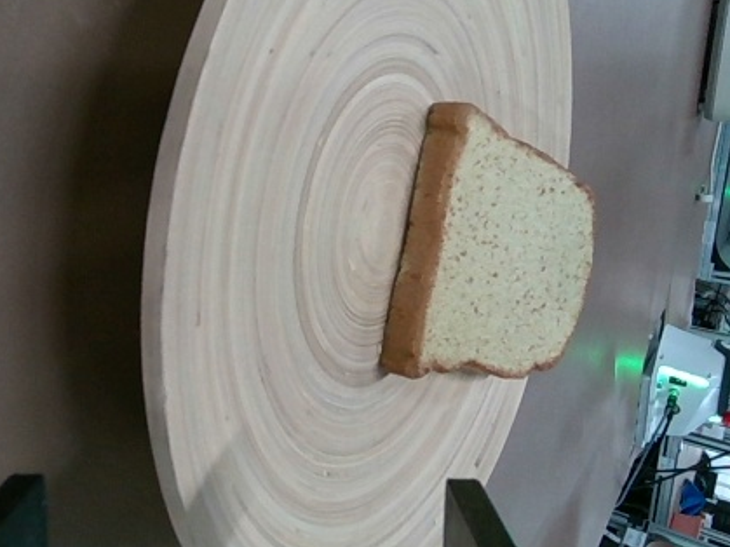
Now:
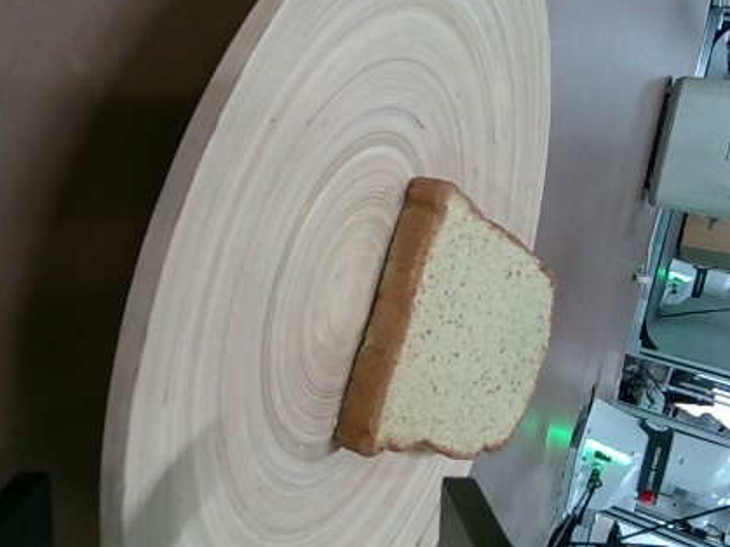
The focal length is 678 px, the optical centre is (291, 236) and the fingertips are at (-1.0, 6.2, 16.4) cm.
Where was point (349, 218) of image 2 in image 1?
[369, 148]
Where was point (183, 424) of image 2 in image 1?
[221, 346]
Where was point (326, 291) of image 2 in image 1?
[354, 221]
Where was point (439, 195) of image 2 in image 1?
[459, 118]
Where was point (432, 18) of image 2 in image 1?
out of view
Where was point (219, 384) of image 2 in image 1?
[254, 311]
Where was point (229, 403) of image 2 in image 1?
[266, 330]
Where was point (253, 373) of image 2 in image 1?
[288, 302]
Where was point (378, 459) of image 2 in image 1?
[428, 382]
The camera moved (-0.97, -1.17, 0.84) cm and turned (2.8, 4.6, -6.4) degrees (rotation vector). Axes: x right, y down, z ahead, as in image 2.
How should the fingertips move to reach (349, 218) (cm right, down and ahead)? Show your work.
Same point in image 1: (369, 148)
Lens distortion: small
Corrected for the turn = (369, 148) rotated by (-2.8, -4.6, 6.4) degrees = (321, 188)
Disparity in y = 188 - 218 = -30 px
Pixels from centre = 188 - 236 = -48 px
Depth = (focal length * move down - pixels from centre * move ahead) / disparity = (678 * (-1.17) - (-48) * 0.84) / (-30) = (-793.26 - (-40.32)) / (-30) = -752.94 / (-30) = 25.1 cm
Right of the camera = (x - centre x) * depth / focal length = (349 - 291) * 25.1 / 678 = 2.1 cm
Down from the camera = (y - centre y) * depth / focal length = (218 - 236) * 25.1 / 678 = -0.7 cm
From the fingertips = (right, down, depth) - fingertips = (2.1, -0.7, 25.1) - (-1.0, 6.2, 16.4) = (3.1, -6.9, 8.7) cm
Between the fingers? no
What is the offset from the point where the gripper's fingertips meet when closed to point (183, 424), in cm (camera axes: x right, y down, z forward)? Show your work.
Same point in image 1: (221, 346)
Lens distortion: small
Corrected for the turn = (221, 346) rotated by (-2.8, -4.6, 6.4) degrees = (151, 370)
Disparity in y = 370 - 424 = -54 px
Pixels from centre = 370 - 236 = 134 px
Depth = (focal length * move down - pixels from centre * move ahead) / disparity = (678 * (-1.17) - 134 * 0.84) / (-54) = (-793.26 - 112.56) / (-54) = -905.82 / (-54) = 16.8 cm
Right of the camera = (x - centre x) * depth / focal length = (183 - 291) * 16.8 / 678 = -2.7 cm
Down from the camera = (y - centre y) * depth / focal length = (424 - 236) * 16.8 / 678 = 4.7 cm
From the fingertips = (right, down, depth) - fingertips = (-2.7, 4.7, 16.8) - (-1.0, 6.2, 16.4) = (-1.7, -1.5, 0.4) cm
Between the fingers? maybe
